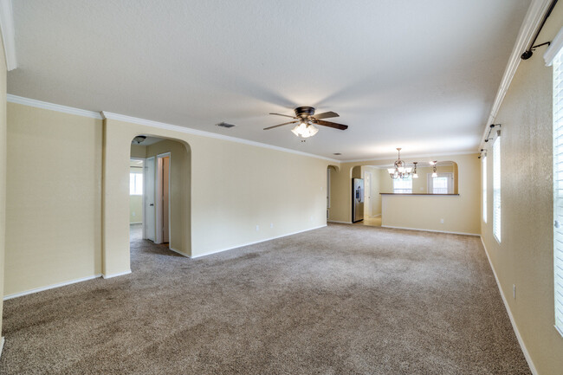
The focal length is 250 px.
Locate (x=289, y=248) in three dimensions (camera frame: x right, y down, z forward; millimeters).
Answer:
(180, 1325, 5383)

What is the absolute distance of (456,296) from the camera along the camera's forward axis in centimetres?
296

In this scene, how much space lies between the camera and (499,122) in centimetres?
306

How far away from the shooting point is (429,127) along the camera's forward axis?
4.39m

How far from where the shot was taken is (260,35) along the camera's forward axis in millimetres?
1781

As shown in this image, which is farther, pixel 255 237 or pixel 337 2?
pixel 255 237

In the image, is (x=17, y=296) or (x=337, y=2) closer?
(x=337, y=2)

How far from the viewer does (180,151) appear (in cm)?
499

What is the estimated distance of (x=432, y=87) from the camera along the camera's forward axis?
266cm

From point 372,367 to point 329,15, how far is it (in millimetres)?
2441

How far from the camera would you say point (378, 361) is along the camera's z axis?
6.09 ft

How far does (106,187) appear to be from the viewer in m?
3.56

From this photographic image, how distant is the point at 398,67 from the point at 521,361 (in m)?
2.53

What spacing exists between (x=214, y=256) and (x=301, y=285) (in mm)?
2056

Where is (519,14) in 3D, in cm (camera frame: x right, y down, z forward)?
(148, -108, 153)

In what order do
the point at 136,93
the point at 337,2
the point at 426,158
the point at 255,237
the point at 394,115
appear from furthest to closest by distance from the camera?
1. the point at 426,158
2. the point at 255,237
3. the point at 394,115
4. the point at 136,93
5. the point at 337,2

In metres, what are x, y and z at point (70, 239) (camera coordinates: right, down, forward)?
(-2.88, 0.71, 3.37)

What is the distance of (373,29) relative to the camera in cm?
170

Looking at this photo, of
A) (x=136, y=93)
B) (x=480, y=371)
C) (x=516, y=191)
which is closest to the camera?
(x=480, y=371)

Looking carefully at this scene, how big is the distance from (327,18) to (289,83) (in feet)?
3.27

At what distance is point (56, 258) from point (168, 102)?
2541 millimetres

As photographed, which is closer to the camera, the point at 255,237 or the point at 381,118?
the point at 381,118

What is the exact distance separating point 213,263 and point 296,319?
7.32 ft
